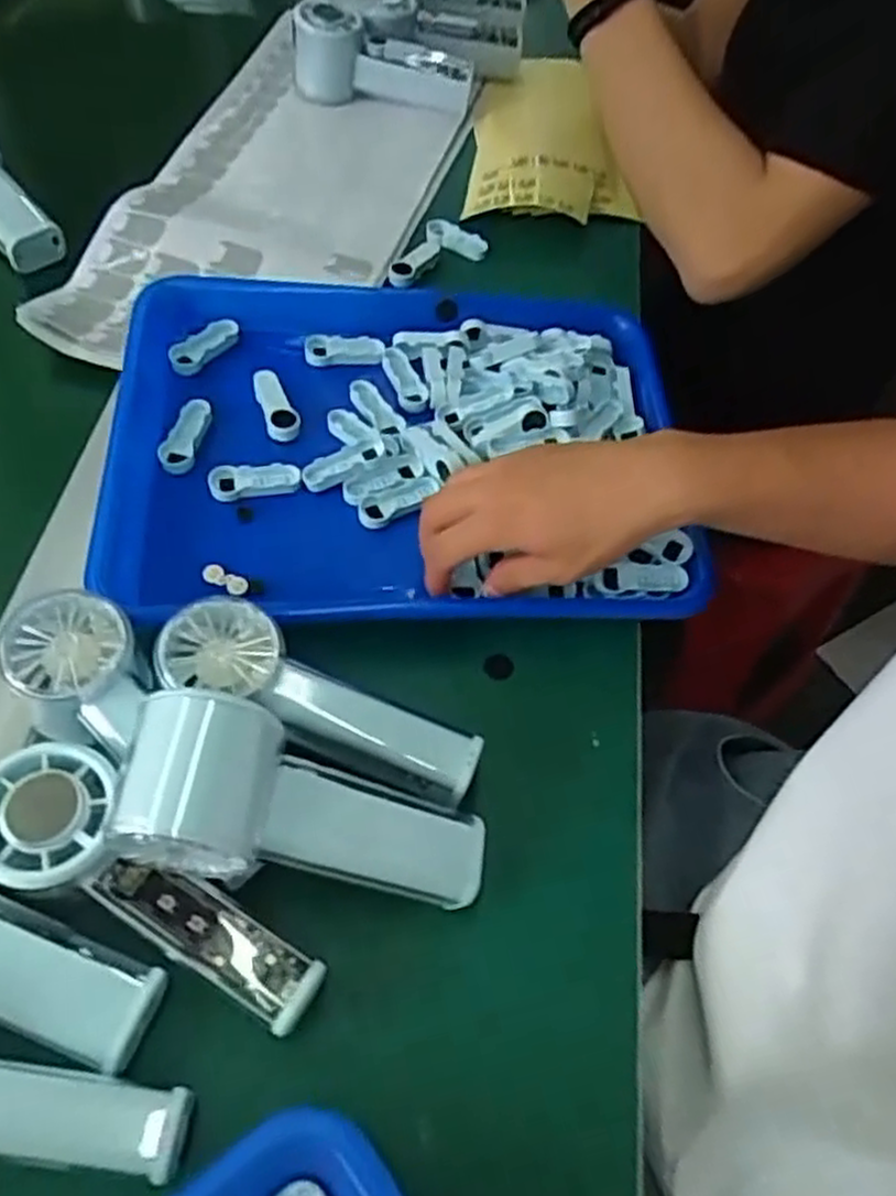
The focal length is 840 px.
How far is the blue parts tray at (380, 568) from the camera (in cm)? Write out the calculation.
Edge pixels: (85, 572), (712, 560)
Real size ≈ 37.3 cm
Apparent size = √((712 − 85)² + (572 − 560)²) = 627 px
Depth = focal length × real size / apparent size = 840 × 37.3 / 627 = 50.0 cm
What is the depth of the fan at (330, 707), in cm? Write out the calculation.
Edge pixels: (162, 627), (477, 765)
Real size ≈ 15.8 cm
Apparent size = √((477 − 162)² + (765 − 627)²) = 344 px
Depth = focal length × real size / apparent size = 840 × 15.8 / 344 = 38.6 cm
